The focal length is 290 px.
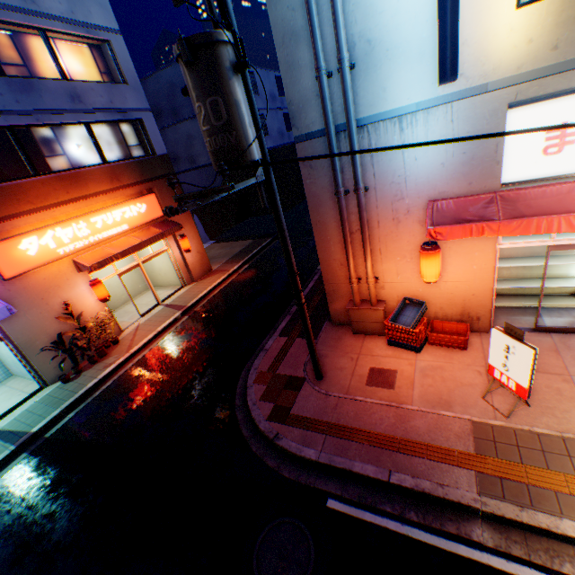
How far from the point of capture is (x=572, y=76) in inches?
194

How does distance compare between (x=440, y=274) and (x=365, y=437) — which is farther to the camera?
(x=440, y=274)

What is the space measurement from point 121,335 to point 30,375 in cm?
331

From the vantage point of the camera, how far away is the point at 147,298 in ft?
53.0

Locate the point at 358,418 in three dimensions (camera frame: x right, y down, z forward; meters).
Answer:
(1.58, 2.92, 6.43)

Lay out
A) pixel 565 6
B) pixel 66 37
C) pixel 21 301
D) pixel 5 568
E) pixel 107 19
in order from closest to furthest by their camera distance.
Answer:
pixel 565 6 < pixel 5 568 < pixel 21 301 < pixel 66 37 < pixel 107 19

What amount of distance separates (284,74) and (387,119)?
8.63 feet

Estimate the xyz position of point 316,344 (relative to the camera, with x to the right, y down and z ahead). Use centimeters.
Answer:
(92, 180, 905)

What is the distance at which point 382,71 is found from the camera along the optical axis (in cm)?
593

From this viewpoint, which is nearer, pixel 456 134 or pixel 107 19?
pixel 456 134

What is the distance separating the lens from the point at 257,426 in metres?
7.09

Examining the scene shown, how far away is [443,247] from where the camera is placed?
7.14 m

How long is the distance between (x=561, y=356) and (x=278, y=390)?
6719 mm

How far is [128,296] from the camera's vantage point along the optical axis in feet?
54.0

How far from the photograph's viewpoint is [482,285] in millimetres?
7215

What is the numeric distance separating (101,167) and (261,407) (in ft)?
38.4

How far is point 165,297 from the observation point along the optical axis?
15.3m

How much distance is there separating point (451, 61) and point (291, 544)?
8.54 meters

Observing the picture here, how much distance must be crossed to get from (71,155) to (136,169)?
2450mm

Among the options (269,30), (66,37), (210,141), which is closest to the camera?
(210,141)

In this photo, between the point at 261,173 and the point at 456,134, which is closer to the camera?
the point at 261,173

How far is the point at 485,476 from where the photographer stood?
4.88 metres

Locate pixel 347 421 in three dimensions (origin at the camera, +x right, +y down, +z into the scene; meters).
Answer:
(1.33, 2.99, 6.41)
